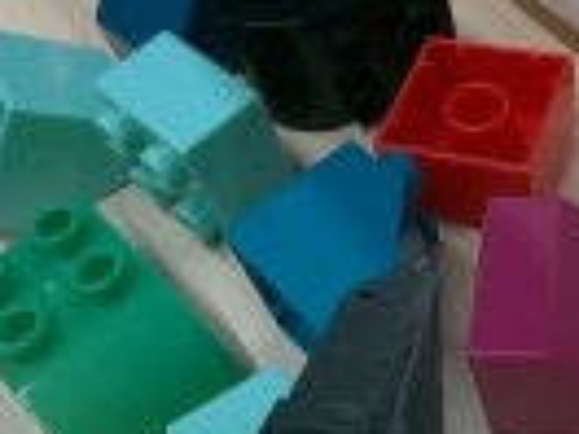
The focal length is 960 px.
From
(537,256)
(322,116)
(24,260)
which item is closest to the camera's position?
(537,256)

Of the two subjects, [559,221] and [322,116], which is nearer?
[559,221]

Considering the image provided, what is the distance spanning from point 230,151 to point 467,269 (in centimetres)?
5.1

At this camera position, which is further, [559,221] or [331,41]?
[331,41]

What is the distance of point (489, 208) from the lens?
156 mm

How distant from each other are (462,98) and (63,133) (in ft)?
0.27

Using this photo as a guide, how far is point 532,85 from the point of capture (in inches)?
7.53

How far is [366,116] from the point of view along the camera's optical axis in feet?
0.71

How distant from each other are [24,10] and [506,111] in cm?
15.4

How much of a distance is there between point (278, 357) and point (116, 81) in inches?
2.50

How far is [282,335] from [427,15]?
7.2 centimetres

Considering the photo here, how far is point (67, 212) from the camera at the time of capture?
0.20 metres

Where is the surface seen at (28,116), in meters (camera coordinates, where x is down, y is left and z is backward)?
(-0.020, 0.049, -0.211)

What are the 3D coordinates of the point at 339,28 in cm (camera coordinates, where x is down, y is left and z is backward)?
(-3.9, -1.1, -20.3)

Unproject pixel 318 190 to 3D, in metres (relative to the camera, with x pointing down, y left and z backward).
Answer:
(-0.005, -0.006, -0.170)

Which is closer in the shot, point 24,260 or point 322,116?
point 24,260

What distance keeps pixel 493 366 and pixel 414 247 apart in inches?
1.34

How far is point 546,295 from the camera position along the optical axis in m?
0.14

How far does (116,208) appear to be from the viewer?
227 mm

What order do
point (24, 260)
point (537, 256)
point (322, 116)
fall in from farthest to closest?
1. point (322, 116)
2. point (24, 260)
3. point (537, 256)

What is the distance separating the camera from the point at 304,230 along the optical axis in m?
0.17

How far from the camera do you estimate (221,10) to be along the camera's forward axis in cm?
21.0

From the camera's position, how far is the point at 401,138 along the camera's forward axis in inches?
7.50
